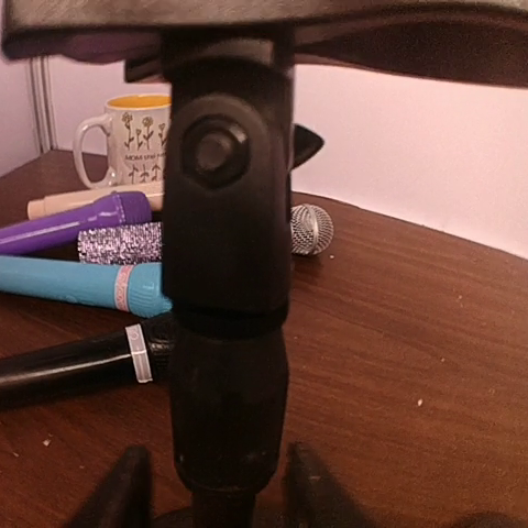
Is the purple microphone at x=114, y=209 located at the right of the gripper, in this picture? no
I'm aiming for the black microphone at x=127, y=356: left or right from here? left
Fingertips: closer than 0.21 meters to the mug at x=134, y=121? no
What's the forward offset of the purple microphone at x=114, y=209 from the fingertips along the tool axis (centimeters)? 27.4 centimeters
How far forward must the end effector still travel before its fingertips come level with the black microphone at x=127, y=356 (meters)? 0.111 meters
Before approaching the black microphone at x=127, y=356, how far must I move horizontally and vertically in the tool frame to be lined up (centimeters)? left: 5.3 centimeters; down: 5.1 centimeters
